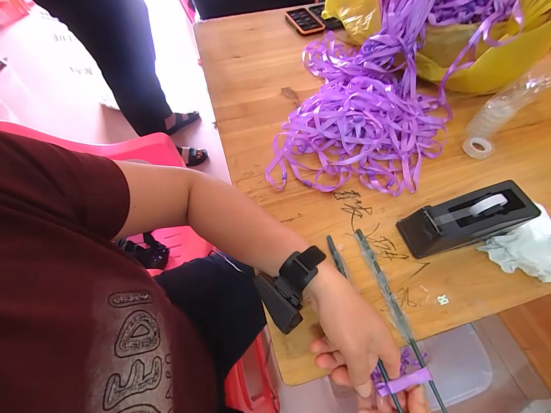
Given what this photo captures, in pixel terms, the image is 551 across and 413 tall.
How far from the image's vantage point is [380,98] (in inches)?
17.48

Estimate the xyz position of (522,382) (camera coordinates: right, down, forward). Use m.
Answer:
(0.980, 0.700, 0.977)

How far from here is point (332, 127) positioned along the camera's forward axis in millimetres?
440

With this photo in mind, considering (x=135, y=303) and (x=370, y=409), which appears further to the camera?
(x=370, y=409)

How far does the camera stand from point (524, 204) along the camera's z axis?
1.049 feet

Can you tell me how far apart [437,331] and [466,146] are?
33.7 cm

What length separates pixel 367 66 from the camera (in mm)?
489

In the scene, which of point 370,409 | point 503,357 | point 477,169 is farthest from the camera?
point 503,357

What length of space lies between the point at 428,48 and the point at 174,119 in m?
1.370

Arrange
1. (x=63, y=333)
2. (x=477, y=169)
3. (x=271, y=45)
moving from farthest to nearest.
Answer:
(x=271, y=45) → (x=477, y=169) → (x=63, y=333)

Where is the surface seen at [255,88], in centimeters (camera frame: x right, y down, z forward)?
(-4.4, -26.2, 54.4)

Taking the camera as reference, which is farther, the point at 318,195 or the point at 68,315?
the point at 318,195

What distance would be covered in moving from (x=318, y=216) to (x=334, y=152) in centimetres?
13.0

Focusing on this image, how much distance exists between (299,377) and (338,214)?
0.737 feet

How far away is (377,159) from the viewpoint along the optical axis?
433 millimetres

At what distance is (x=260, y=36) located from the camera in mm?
653

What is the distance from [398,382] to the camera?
27.7 centimetres

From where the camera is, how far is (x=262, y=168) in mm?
435

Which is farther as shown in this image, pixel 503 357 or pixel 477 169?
pixel 503 357

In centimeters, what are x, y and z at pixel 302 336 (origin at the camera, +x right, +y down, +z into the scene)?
(3.3, 16.2, 30.6)

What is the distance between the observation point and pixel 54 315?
182 mm

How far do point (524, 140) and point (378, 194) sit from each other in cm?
31.4
